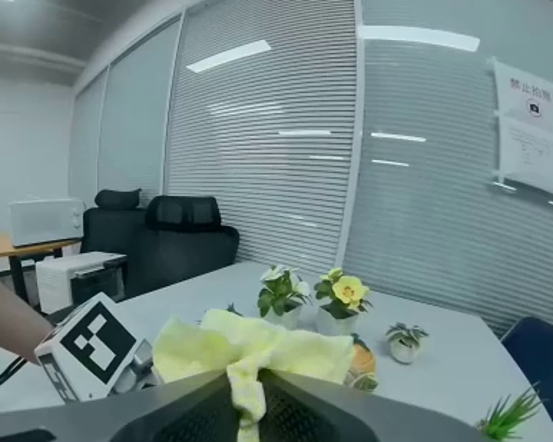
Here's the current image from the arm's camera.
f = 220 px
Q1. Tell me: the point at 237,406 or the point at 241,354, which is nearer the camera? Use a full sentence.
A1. Depth-wise, of the point at 237,406 and the point at 241,354, the nearer is the point at 237,406.

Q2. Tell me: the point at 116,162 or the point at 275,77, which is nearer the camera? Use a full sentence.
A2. Depth-wise, of the point at 116,162 and the point at 275,77, the nearer is the point at 275,77.

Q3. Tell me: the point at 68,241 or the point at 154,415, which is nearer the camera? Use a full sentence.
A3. Depth-wise, of the point at 68,241 and the point at 154,415, the nearer is the point at 154,415.

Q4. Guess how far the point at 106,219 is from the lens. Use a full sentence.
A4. The camera's distance to the point at 106,219 comes out to 45.6 inches.

